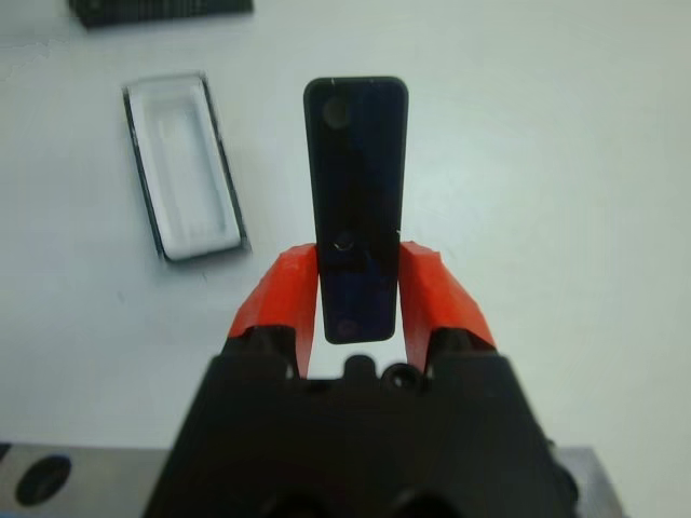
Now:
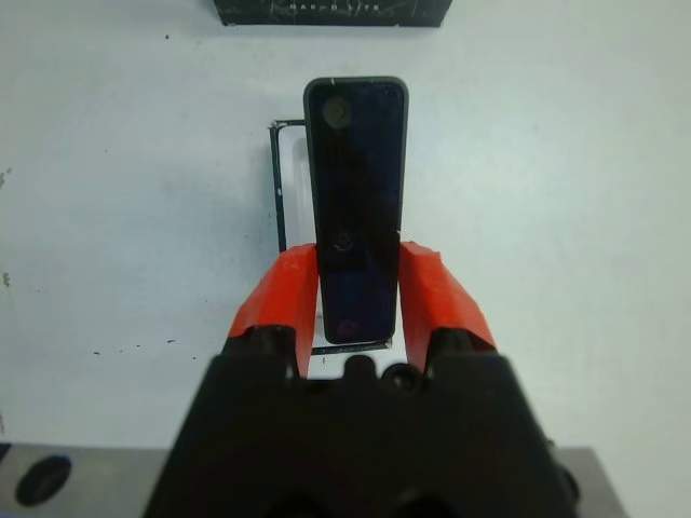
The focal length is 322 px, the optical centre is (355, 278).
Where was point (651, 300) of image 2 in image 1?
[464, 191]
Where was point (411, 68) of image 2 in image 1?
[238, 51]
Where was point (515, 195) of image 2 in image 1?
hidden
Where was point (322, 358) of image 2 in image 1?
[203, 276]
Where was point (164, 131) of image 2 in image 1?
[48, 121]
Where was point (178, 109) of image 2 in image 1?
[58, 104]
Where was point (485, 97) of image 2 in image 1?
[299, 64]
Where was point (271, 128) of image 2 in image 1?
[124, 97]
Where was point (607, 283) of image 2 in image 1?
[425, 183]
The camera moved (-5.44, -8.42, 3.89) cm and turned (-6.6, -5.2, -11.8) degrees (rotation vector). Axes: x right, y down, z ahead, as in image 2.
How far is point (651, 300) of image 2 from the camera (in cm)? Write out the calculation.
In image 1: (464, 191)
Lens distortion: small
Corrected for the turn = (464, 191) rotated by (6.6, 5.2, 11.8) degrees = (523, 175)
Shift in x = 523 − 651 = -128 px
Pixels from centre = 523 − 355 = 168 px
Depth = (focal length × move right − pixels from centre × move ahead) ÷ shift = (322 × (-5.44) − 168 × 3.89) ÷ (-128) = (-1751.68 − 653.52) ÷ (-128) = -2405.2 ÷ (-128) = 18.8 cm
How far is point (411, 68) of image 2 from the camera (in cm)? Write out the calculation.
In image 1: (238, 51)
Lens distortion: small
Corrected for the turn = (238, 51) rotated by (6.6, 5.2, 11.8) degrees = (316, -22)
Shift in x = 316 − 411 = -95 px
Pixels from centre = 316 − 355 = -39 px
Depth = (focal length × move right − pixels from centre × move ahead) ÷ shift = (322 × (-5.44) − (-39) × 3.89) ÷ (-95) = (-1751.68 − (-151.71)) ÷ (-95) = -1599.97 ÷ (-95) = 16.8 cm
